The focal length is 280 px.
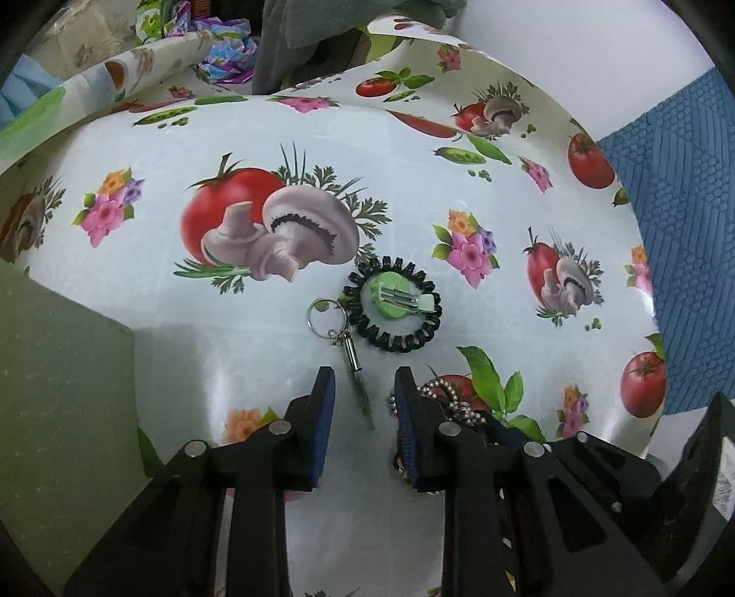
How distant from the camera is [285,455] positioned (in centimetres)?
7.1

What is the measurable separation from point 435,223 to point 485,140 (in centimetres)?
14.1

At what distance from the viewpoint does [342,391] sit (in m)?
0.130

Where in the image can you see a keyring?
(325,313)

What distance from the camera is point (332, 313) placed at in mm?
138

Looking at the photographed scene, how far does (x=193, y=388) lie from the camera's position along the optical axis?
10.9cm

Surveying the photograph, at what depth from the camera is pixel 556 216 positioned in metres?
0.234

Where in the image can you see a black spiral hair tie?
[393,342]

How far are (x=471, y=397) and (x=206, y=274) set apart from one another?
160mm

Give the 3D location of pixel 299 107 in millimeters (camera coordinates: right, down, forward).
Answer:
(-49, -146, 170)

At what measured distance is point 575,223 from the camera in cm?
23.4

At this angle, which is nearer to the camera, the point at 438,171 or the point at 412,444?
the point at 412,444

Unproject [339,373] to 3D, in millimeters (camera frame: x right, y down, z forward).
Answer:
(-12, 33, 132)

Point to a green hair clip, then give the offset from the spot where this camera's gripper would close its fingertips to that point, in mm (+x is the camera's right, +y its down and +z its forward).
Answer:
(391, 299), offset (14, -37, 14)

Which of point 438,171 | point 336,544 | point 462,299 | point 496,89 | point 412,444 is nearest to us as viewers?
point 412,444

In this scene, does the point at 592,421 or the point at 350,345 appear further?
the point at 592,421

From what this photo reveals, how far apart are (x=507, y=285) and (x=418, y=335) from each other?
0.295 feet

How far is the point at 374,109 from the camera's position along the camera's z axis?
19.4 cm

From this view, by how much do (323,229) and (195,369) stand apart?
97 mm

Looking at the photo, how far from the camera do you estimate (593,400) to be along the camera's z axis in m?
0.189
